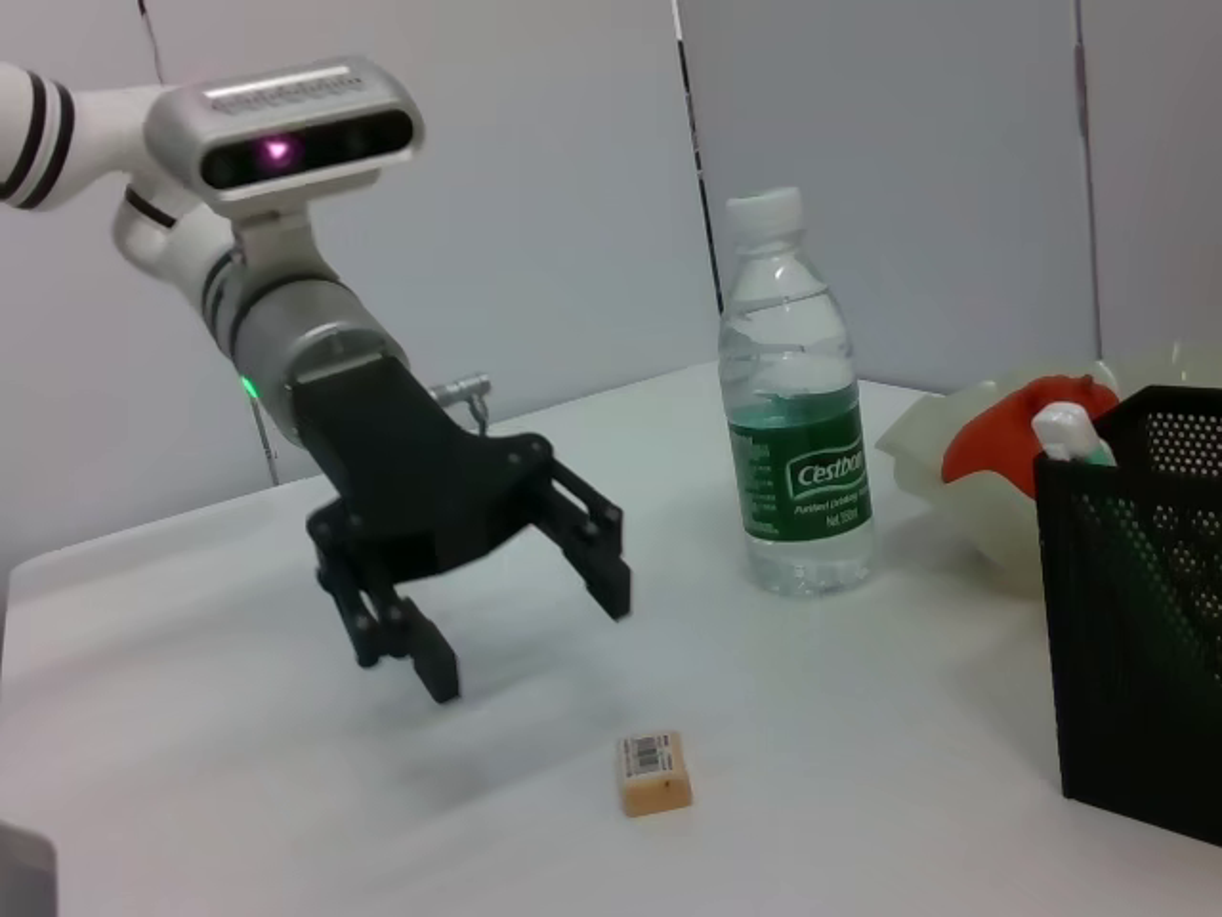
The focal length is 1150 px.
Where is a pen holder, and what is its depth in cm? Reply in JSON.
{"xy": [1131, 533], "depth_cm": 30.8}
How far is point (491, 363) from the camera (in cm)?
96.3
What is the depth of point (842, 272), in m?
0.866
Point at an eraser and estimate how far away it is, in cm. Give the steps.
Position in the image: (655, 784)
Edges: (620, 779), (686, 768)
Size in the image = sqrt((686 - 620)^2 + (779 - 768)^2) = 67 px
Physical size ≈ 2.2 cm
Depth = focal length * physical size / size in the image = 1150 * 2.2 / 67 = 37.8 cm
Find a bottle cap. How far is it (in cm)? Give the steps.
Position in the image: (766, 218)
Edges: (732, 226), (803, 209)
Size in the image = sqrt((803 - 732)^2 + (226 - 209)^2) = 73 px
Physical size ≈ 3.0 cm
Depth = focal length * physical size / size in the image = 1150 * 3.0 / 73 = 47.3 cm
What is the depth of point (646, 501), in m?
0.701
